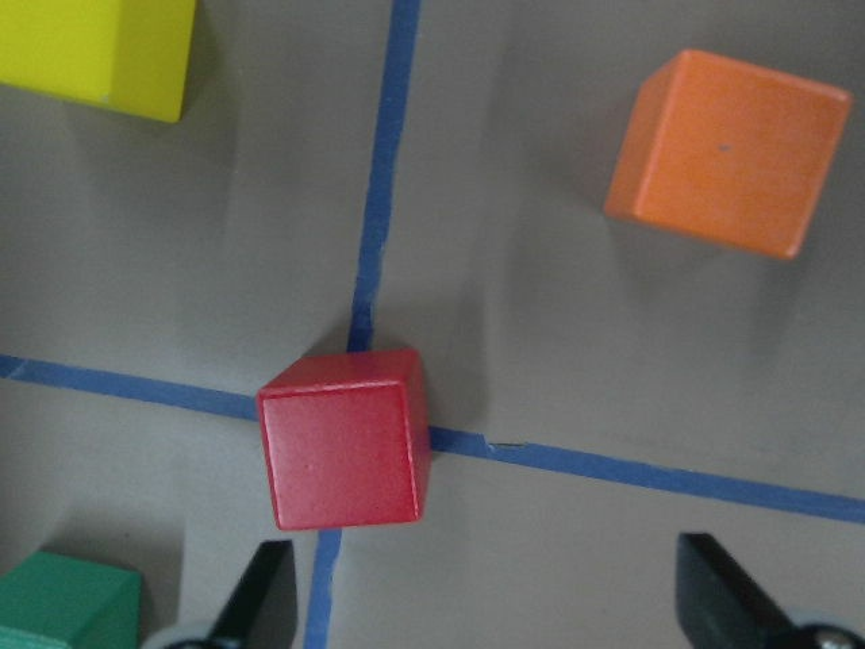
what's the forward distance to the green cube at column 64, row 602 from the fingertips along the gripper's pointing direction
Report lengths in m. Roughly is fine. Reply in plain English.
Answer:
Only counting the approach direction, the green cube at column 64, row 602 is forward of the fingertip plane by 0.08m.
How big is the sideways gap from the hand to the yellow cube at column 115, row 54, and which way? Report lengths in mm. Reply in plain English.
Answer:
The off-center distance of the yellow cube at column 115, row 54 from the gripper centerline is 108mm to the left.
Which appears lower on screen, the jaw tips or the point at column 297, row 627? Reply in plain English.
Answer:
The point at column 297, row 627 is lower in the photo.
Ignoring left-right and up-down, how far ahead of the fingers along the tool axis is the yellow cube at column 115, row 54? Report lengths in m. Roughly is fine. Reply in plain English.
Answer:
Looking down the gripper's axis, the fingertips are behind the yellow cube at column 115, row 54 by 0.04m.
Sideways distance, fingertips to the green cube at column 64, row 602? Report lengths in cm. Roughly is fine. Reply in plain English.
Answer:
The side-to-side move that centers the gripper on the green cube at column 64, row 602 is 16cm to the left.
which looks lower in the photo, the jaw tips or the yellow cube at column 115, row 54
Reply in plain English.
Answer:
In the photo, the jaw tips appear lower than the yellow cube at column 115, row 54.
